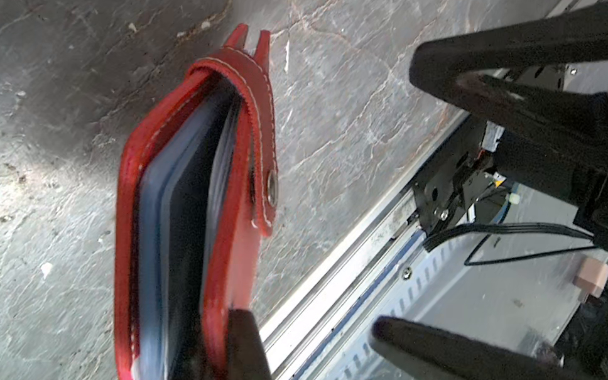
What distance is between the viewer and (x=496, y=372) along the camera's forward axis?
107 mm

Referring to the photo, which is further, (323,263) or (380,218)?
(380,218)

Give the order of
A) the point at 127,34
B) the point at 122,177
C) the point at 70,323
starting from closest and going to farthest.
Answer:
the point at 122,177 < the point at 127,34 < the point at 70,323

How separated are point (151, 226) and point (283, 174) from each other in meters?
0.149

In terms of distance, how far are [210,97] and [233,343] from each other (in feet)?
0.180

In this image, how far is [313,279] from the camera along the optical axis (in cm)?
28.9

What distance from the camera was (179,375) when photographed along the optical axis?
0.077m

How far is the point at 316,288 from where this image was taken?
29.5 cm

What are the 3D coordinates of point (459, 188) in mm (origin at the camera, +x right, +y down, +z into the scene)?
(113, -5, 356)

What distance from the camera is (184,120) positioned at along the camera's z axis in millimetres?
97

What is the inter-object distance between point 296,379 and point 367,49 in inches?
8.35

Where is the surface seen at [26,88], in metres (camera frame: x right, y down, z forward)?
(-0.093, -0.031, 0.124)

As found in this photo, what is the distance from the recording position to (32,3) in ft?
0.377

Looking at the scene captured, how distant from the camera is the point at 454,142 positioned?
336 mm

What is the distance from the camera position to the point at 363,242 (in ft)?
1.024

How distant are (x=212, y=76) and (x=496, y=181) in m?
0.346

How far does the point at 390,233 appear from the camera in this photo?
0.333 metres

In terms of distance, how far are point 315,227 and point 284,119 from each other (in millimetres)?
77

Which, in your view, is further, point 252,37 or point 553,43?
point 252,37

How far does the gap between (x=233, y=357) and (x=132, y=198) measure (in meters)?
0.034

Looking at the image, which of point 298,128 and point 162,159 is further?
point 298,128

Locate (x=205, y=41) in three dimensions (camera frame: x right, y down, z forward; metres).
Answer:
(-0.041, -0.058, 0.165)

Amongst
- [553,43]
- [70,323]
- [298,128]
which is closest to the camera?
[553,43]
